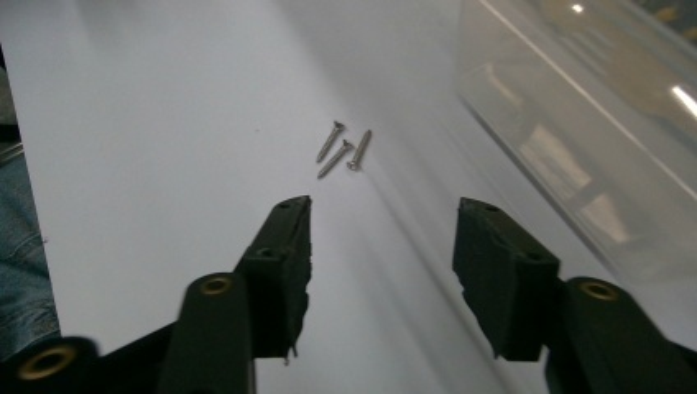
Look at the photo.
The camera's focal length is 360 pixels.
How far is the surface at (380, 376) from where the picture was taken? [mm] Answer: 149 mm
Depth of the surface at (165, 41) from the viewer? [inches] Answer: 9.8 in
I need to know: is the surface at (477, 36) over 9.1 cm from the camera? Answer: yes
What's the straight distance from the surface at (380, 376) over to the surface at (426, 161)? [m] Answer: 0.102 m
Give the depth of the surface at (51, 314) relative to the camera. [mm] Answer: 267 mm
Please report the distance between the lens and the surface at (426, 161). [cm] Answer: 18.1 cm
